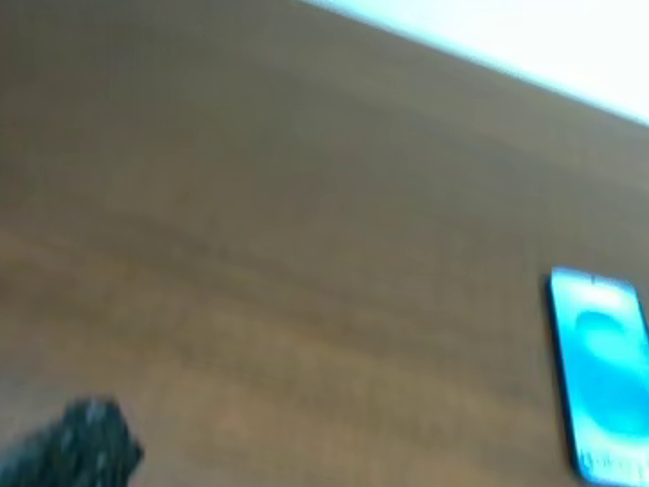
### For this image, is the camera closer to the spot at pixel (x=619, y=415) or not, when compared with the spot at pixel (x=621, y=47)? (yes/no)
Yes.

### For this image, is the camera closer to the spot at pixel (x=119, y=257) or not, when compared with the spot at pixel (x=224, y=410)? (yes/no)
No.

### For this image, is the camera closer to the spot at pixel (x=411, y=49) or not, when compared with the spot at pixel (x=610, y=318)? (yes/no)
No.

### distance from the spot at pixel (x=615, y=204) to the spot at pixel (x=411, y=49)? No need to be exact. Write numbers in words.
Two hundred sixty-eight millimetres.

